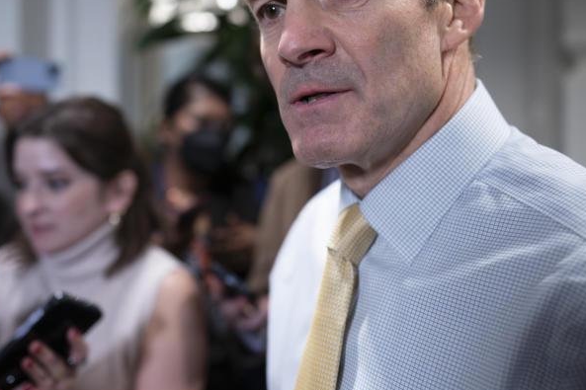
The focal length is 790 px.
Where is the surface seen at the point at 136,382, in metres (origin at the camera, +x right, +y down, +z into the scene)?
(-0.32, 0.39, 1.66)

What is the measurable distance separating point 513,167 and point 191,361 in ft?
3.24

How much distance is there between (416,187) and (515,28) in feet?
7.93

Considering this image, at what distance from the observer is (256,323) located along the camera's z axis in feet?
5.94

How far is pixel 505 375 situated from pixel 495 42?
2.54m

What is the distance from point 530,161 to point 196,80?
7.06ft

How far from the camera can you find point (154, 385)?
1.63 metres

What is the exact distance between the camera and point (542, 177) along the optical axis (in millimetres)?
858

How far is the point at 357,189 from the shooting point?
40.0 inches

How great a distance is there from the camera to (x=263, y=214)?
2.37m

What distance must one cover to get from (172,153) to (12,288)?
1.04m

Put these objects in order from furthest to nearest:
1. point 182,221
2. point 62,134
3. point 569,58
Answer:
point 569,58 → point 182,221 → point 62,134

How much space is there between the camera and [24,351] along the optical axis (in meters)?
1.35

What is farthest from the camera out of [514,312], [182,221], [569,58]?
[569,58]

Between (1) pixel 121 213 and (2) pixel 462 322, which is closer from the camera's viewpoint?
(2) pixel 462 322

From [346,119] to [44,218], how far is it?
41.9 inches

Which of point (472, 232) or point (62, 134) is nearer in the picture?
point (472, 232)

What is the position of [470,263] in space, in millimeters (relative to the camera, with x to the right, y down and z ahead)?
(192, 73, 861)

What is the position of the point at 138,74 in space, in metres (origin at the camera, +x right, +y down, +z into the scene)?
(-0.77, -0.60, 3.94)

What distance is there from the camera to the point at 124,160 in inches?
74.2

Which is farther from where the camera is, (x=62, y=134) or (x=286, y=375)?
(x=62, y=134)

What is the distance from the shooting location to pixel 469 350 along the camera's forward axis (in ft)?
2.71

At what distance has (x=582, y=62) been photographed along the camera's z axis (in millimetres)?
3099
